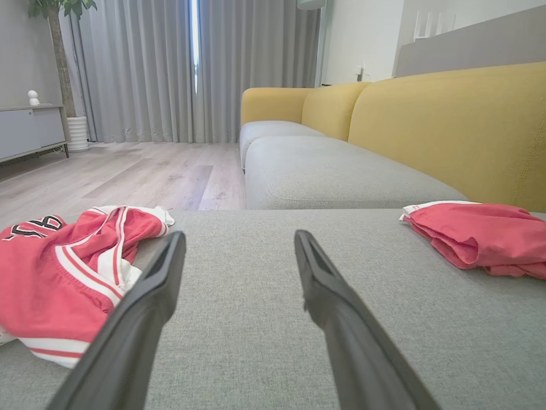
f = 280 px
The depth of the point at (84,124) is 2.80 meters.
The depth of the point at (506,265) is 0.32 meters.
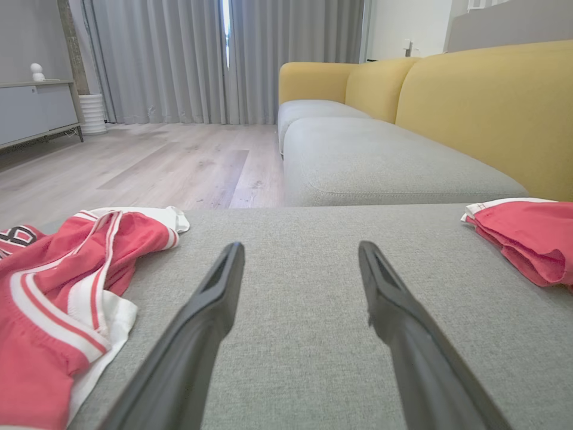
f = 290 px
The depth of the point at (503,363) is 0.19 meters.
The depth of the point at (368,408) is 0.17 meters.
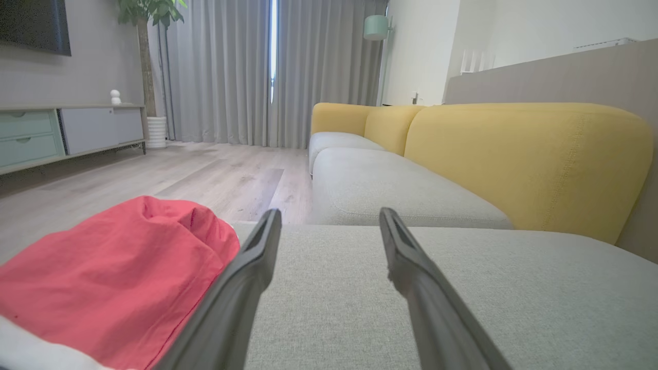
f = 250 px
The depth of the point at (366,29) is 2.93 meters.
The depth of the point at (385,192) is 0.77 meters.
